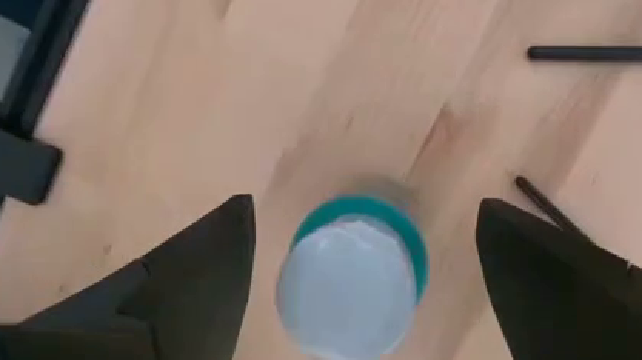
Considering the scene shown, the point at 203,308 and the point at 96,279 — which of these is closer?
the point at 203,308

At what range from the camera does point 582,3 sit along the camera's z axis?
174 millimetres

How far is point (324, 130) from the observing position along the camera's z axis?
0.19m

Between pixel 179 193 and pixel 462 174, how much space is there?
0.11 meters

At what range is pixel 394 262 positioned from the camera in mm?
97

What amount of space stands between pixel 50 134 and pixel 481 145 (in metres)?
0.18

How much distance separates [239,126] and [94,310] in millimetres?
141

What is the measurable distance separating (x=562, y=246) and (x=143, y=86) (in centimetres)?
17.5

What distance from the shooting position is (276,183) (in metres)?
0.20

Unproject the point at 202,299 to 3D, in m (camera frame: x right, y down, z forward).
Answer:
(-0.018, 0.018, 0.077)

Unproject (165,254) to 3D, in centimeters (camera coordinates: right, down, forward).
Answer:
(-2.4, 1.2, 7.9)

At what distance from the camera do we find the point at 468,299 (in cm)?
18.7

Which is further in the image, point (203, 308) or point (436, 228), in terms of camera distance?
point (436, 228)

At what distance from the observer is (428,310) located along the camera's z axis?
190 mm

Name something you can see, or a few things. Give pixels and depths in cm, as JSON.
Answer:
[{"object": "white cap", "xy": [351, 277], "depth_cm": 9.5}]

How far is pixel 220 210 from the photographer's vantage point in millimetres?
99

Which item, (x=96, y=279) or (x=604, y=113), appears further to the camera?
(x=96, y=279)

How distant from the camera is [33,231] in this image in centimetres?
21.8
